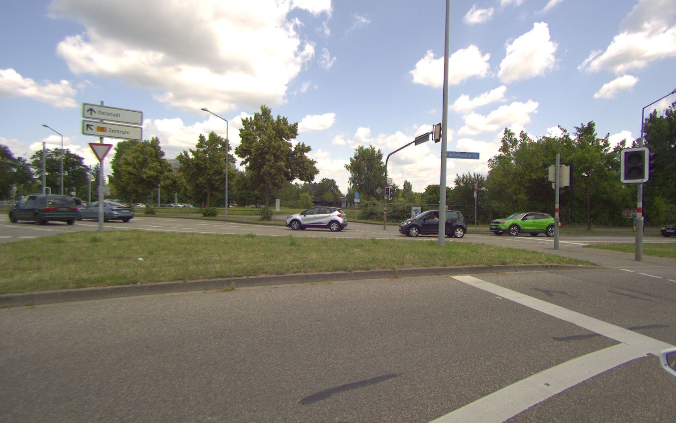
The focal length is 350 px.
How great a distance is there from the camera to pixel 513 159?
31549 mm

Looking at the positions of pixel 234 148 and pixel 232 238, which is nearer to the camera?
pixel 232 238

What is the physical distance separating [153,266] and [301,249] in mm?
3561

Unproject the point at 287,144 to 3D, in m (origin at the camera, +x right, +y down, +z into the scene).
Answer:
(-4.84, -6.05, 31.47)

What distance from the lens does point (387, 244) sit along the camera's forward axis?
9.74 metres

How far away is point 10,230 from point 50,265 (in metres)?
11.5

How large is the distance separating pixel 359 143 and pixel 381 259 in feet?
177

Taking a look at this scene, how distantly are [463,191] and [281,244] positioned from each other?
2672cm

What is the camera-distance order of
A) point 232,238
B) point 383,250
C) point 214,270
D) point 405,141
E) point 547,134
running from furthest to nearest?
1. point 547,134
2. point 405,141
3. point 232,238
4. point 383,250
5. point 214,270

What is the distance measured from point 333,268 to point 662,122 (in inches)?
1341

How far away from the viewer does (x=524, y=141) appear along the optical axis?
29058 millimetres

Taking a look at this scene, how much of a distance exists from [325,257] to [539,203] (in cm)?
3087

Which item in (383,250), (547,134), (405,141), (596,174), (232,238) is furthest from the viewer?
(547,134)

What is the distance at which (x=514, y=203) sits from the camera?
31092 mm

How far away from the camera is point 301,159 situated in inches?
1264

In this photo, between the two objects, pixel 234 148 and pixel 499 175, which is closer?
pixel 499 175

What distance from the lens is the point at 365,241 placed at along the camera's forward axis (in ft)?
35.0

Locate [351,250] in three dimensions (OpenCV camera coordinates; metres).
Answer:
(0.27, 0.87, 8.64)

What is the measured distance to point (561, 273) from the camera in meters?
7.53

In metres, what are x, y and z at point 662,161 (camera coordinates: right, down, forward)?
(25.88, -4.02, 27.87)

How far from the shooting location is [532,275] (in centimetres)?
738

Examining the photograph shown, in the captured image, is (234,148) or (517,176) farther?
(234,148)

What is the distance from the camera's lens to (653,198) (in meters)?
34.4
